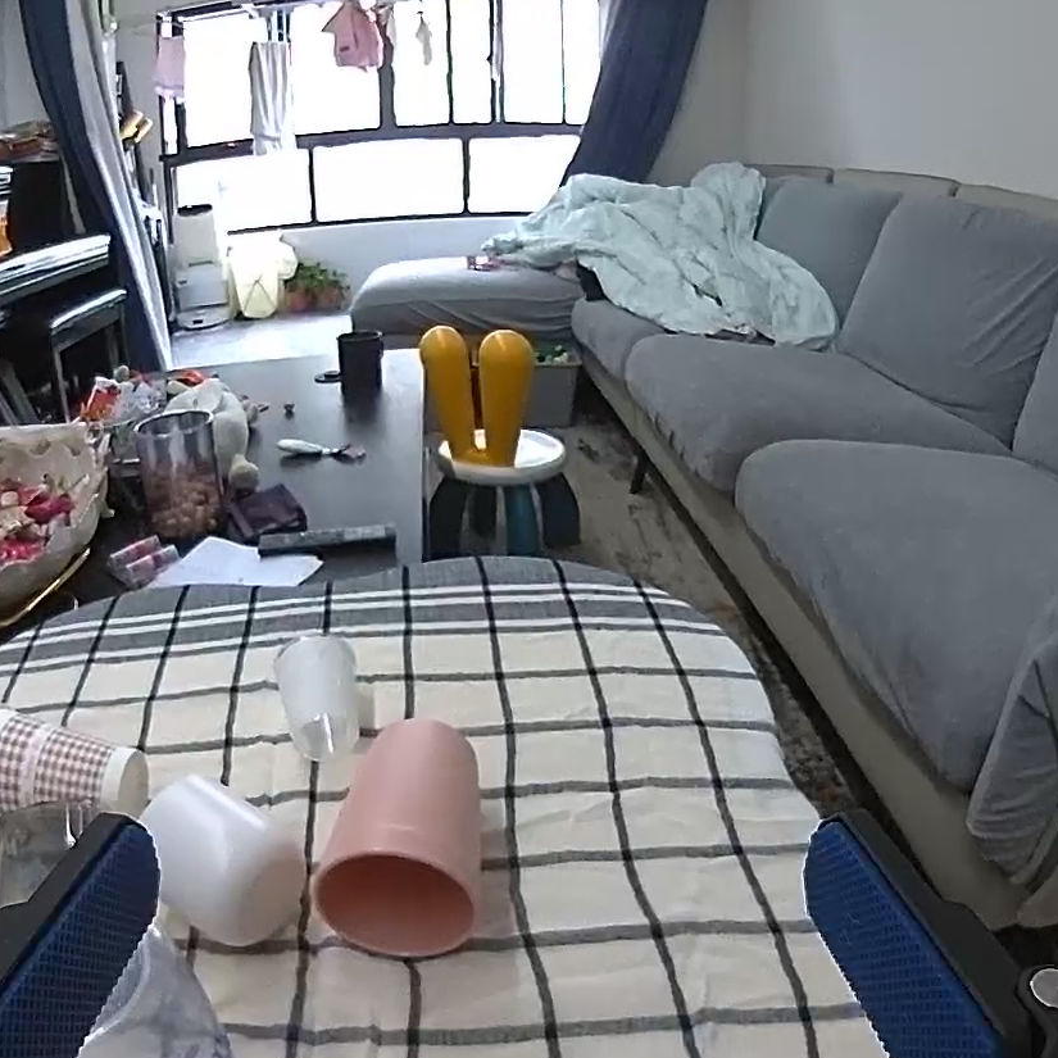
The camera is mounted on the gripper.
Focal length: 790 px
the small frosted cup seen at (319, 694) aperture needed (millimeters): 46
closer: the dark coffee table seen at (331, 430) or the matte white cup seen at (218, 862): matte white cup
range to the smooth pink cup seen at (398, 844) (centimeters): 31.4
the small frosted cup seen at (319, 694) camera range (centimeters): 45.2
